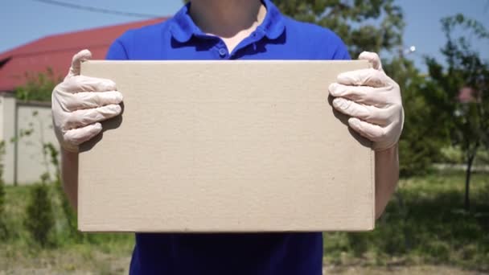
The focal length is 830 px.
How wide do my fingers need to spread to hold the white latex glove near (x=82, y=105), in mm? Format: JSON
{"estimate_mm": 93}
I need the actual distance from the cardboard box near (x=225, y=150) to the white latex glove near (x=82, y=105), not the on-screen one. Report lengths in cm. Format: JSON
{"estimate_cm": 20.0}
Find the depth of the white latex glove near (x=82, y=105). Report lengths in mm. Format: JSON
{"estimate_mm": 1104}
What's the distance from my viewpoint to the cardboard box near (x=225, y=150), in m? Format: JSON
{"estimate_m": 1.109}
